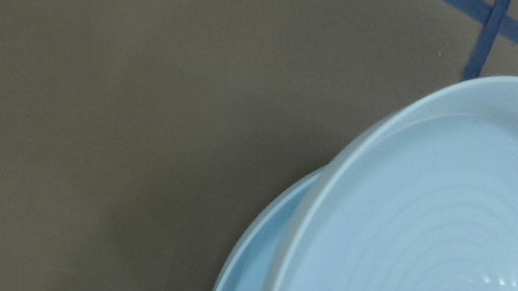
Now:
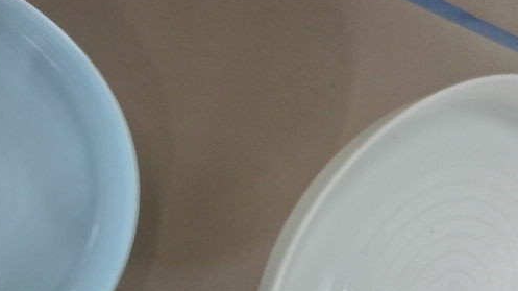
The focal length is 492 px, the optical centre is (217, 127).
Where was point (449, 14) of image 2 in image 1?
out of view
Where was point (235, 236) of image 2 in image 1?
out of view
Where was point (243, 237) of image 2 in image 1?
out of view
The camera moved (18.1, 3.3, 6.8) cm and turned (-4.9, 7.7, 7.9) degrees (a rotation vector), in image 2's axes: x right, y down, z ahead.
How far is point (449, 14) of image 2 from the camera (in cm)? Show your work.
In image 1: out of view, so can't triangulate
Depth ~ 30.0 cm
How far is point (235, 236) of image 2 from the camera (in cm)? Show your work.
In image 1: out of view, so can't triangulate
Depth ~ 26.3 cm
